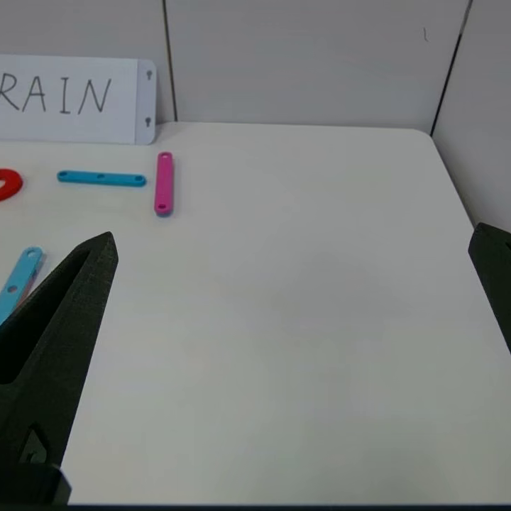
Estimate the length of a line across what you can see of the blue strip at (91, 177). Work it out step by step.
Real size ~ 11.6 cm
Endpoints: (57, 176), (146, 181)
Size in pixels = sqrt((146 - 57)**2 + (181 - 176)**2) = 89 px
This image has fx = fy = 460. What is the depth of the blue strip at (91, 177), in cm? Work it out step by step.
Distance = focal length * real size / size in pixels = 460 * 11.6 / 89 = 60.0 cm
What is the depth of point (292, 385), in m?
0.386
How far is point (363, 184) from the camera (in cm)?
60.4
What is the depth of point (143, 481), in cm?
32.8
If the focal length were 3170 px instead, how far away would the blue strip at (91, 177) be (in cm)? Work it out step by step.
Distance = focal length * real size / size in pixels = 3170 * 11.6 / 89 = 413.2 cm
